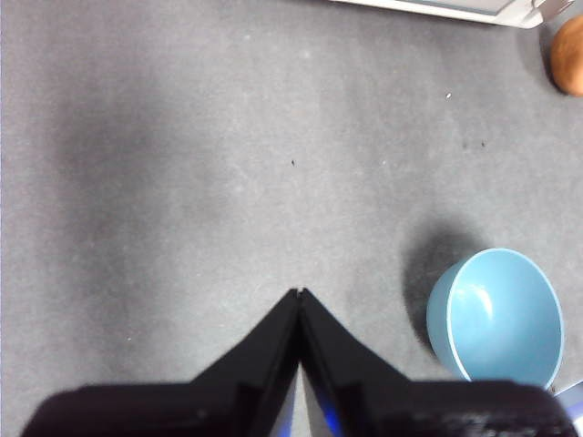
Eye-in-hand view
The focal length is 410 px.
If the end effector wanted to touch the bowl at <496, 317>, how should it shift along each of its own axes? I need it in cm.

17.6 cm to the right; 14.1 cm down; 21.1 cm forward

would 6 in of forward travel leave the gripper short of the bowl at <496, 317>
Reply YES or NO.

YES

